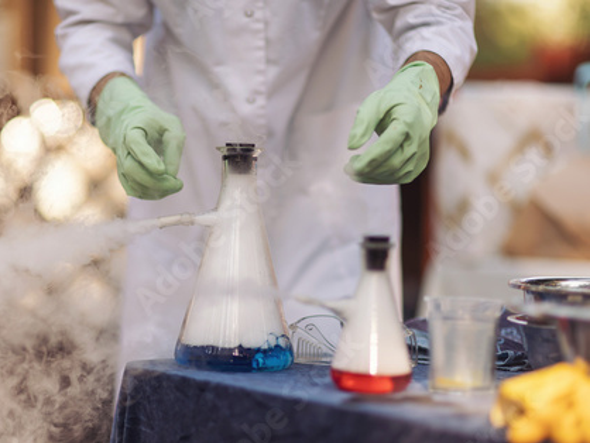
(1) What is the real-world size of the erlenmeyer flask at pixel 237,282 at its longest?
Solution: 0.239 m.
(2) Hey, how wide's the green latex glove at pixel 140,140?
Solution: 0.091 m.
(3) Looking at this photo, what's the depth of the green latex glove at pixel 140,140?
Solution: 1.331 m.
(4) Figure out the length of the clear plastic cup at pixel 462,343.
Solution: 0.086 m.
